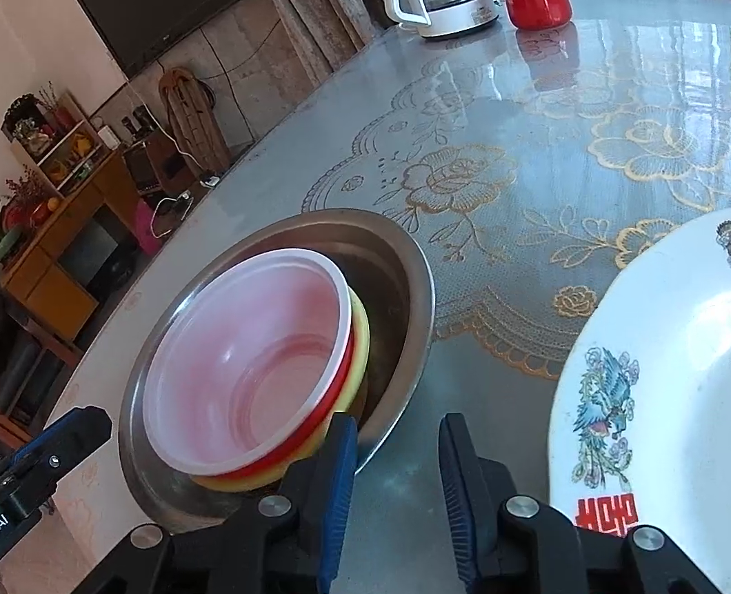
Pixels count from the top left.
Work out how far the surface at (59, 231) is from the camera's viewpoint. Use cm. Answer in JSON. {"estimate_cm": 215.3}
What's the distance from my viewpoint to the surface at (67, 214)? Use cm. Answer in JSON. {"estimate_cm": 217.8}
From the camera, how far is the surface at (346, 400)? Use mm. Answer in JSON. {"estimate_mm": 150}
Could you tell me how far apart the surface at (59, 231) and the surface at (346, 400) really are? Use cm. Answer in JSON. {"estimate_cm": 282.6}
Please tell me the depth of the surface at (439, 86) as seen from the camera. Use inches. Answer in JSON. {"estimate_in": 17.0}
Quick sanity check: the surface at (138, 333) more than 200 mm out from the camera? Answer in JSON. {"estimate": true}
